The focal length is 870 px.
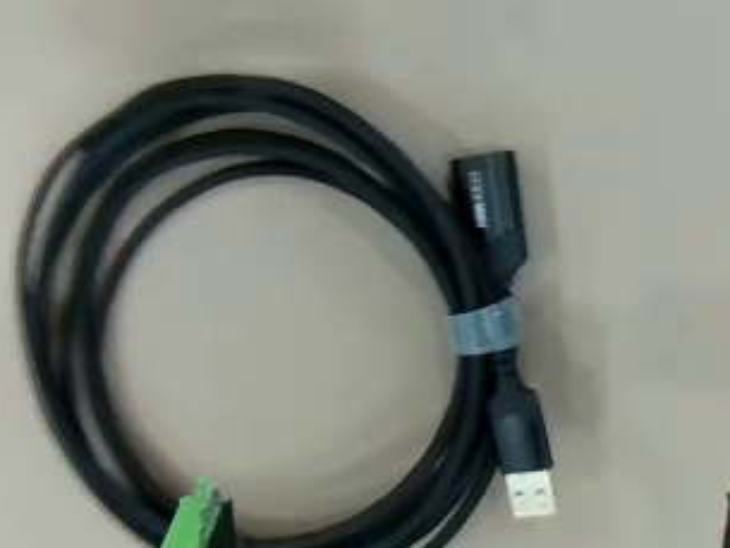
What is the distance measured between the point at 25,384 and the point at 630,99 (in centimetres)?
21.0

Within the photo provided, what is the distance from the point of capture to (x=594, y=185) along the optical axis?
225mm

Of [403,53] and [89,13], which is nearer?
[403,53]

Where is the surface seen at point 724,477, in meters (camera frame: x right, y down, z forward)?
(0.101, 0.058, 0.227)

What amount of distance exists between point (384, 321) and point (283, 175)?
5.0 cm

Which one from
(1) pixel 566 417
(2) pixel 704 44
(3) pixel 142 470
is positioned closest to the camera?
(2) pixel 704 44

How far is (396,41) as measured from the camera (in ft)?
0.762

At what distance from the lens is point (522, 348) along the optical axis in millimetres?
236

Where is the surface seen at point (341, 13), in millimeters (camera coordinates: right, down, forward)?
(-8, -72, 234)

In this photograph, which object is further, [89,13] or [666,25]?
[89,13]

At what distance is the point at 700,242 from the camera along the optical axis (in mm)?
220

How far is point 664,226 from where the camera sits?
222 mm

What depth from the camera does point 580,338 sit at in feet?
0.759

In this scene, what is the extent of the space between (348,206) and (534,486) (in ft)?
0.301

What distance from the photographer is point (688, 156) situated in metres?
0.218

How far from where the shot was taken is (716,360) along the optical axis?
223 mm

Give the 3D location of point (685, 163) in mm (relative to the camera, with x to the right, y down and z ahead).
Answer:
(84, -30, 218)

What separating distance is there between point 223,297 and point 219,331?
10 mm

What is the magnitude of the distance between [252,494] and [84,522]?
66mm

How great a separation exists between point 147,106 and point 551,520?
0.166 m

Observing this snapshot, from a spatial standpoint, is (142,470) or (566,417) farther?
(142,470)

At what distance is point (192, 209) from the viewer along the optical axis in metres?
0.253

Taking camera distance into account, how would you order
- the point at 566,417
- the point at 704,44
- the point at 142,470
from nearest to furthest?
1. the point at 704,44
2. the point at 566,417
3. the point at 142,470
